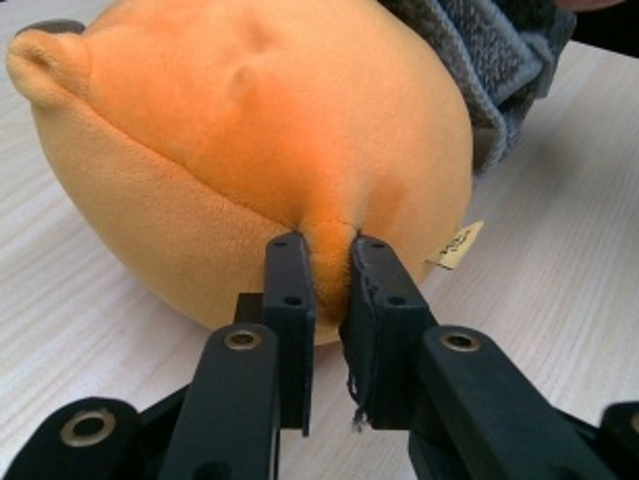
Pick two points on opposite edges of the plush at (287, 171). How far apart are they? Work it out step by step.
Actual span ≈ 12.1 cm
Edges: (54, 171), (469, 171)
Apparent span = 469 − 54 = 415 px
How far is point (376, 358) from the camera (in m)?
0.078
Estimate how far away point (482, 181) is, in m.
0.227
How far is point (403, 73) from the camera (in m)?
0.125
